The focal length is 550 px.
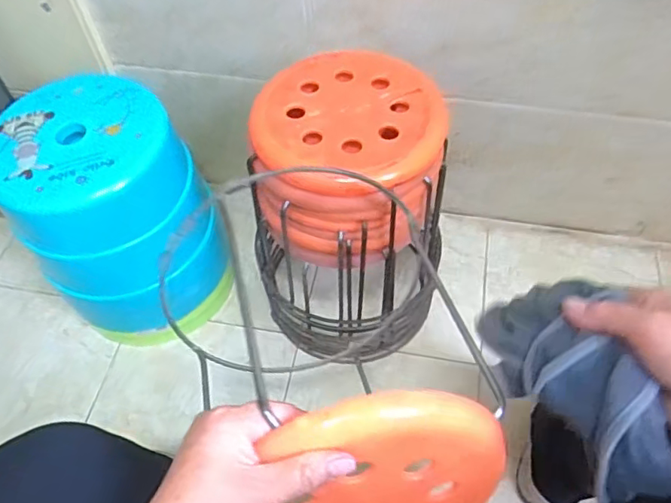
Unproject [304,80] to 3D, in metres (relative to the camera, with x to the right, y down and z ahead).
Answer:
(-0.038, -0.210, 0.679)

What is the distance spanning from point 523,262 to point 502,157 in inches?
7.76

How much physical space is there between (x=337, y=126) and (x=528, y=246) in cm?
53.6

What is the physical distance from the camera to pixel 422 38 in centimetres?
77.7

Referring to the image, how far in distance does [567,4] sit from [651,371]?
533 mm

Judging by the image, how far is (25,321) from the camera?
0.990 meters

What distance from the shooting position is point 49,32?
0.862 metres

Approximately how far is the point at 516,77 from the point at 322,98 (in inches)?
12.48

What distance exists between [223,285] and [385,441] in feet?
2.094

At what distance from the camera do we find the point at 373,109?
0.652 meters

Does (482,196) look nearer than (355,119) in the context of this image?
No

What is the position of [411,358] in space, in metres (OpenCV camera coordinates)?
(0.127, 0.179, 0.923)

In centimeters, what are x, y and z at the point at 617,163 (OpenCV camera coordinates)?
(46.8, -14.6, 91.5)

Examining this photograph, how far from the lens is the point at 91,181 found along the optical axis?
69.4cm

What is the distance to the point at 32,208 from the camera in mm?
707

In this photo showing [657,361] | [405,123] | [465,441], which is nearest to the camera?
[657,361]

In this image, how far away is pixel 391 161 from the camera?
60.2cm

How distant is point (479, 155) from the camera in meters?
0.940

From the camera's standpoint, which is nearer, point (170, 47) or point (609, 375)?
point (609, 375)

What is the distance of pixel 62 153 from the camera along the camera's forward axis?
0.718 m

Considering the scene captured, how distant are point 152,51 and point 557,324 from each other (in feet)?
2.588

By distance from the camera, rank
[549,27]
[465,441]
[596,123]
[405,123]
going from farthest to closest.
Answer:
[596,123]
[549,27]
[405,123]
[465,441]

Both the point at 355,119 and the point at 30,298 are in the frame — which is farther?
the point at 30,298
